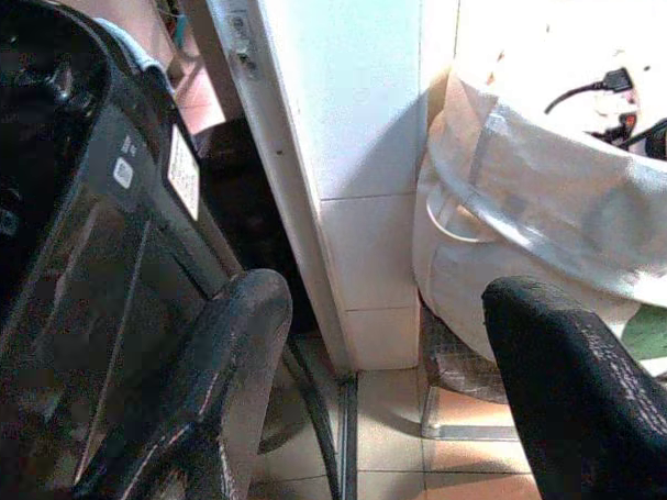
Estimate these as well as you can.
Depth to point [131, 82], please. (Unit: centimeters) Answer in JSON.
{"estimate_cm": 30.4}

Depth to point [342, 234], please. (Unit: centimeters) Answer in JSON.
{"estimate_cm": 60.4}

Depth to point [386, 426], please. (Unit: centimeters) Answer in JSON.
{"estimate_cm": 88.6}

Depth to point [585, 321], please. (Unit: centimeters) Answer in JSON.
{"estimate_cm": 7.2}

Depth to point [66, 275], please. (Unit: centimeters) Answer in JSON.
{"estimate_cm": 20.5}

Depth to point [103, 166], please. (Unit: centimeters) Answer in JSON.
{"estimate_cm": 25.0}

